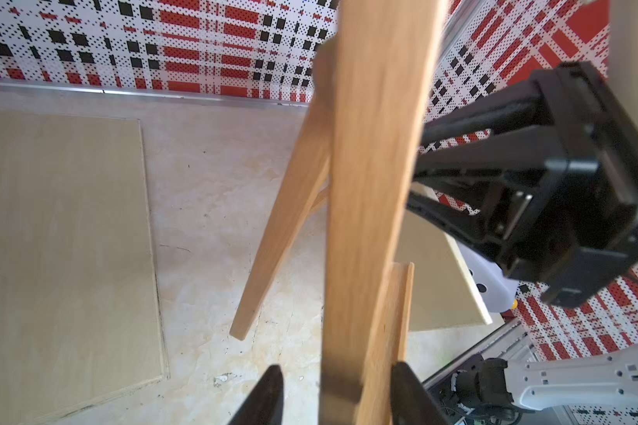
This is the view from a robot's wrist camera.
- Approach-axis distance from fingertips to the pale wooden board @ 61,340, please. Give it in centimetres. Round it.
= 18
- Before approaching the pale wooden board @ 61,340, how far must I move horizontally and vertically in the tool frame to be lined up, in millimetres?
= 363 to the left / 190 down
